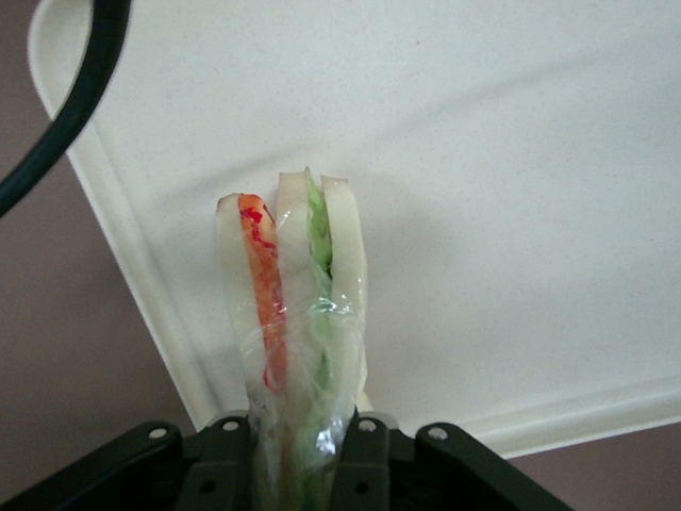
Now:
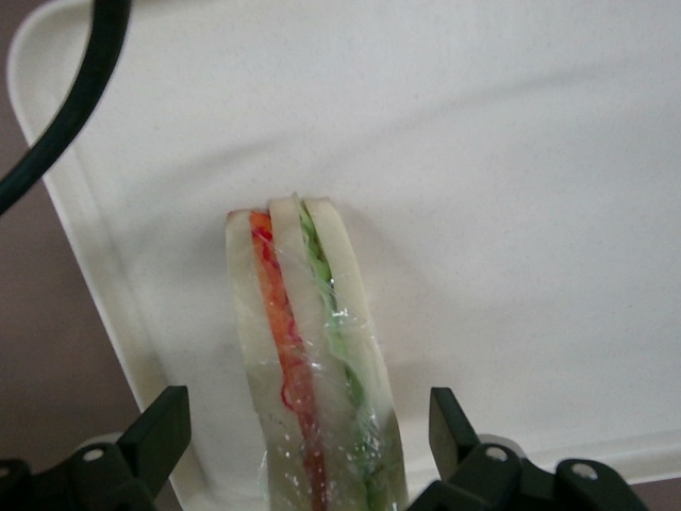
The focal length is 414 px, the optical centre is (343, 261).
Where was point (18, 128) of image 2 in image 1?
[43, 108]
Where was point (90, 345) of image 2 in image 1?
[121, 319]
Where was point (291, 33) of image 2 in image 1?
out of view
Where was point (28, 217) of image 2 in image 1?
[55, 196]
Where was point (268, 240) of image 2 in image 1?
moved
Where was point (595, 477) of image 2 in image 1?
on the gripper
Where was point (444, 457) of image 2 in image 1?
on the gripper
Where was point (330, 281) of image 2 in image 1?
moved
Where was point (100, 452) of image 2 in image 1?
on the gripper
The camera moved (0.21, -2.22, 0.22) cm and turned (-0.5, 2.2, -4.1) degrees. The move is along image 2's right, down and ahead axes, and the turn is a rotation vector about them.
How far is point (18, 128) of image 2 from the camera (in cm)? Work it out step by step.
Match in image 1: (43, 108)
Lens distortion: small
Corrected for the turn = (43, 108) rotated by (0.5, -2.2, 4.1) degrees = (29, 77)
Shift in y = 77 - 128 = -51 px
Pixels from centre = 77 - 261 = -184 px
Depth = (focal length × move down - pixels from centre × move ahead) / shift = (414 × (-2.22) - (-184) × 0.22) / (-51) = (-919.08 - (-40.48)) / (-51) = -878.6 / (-51) = 17.2 cm
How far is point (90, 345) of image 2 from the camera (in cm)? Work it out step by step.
Match in image 1: (121, 319)
Lens distortion: small
Corrected for the turn = (121, 319) rotated by (0.5, -2.2, 4.1) degrees = (97, 300)
Shift in y = 300 - 345 = -45 px
Pixels from centre = 300 - 261 = 39 px
Depth = (focal length × move down - pixels from centre × move ahead) / shift = (414 × (-2.22) - 39 × 0.22) / (-45) = (-919.08 - 8.58) / (-45) = -927.66 / (-45) = 20.6 cm
